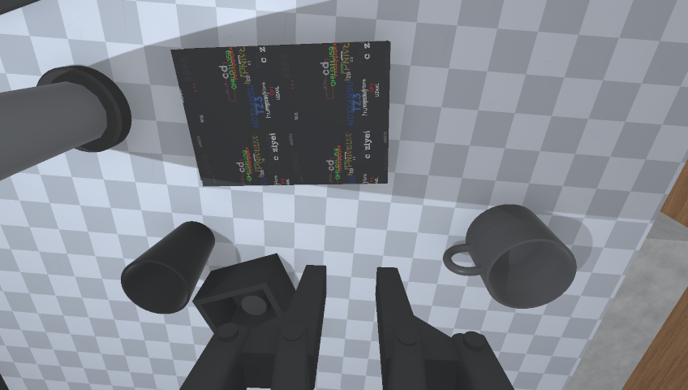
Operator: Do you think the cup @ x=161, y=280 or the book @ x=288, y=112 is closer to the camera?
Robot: book
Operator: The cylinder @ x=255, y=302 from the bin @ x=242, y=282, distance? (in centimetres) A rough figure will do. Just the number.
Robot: 5
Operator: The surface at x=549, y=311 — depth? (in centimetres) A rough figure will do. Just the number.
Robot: 47
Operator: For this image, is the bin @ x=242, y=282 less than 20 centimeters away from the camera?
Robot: no
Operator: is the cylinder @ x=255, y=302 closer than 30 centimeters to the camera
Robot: no
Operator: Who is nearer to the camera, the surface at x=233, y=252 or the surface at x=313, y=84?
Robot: surface at x=313, y=84
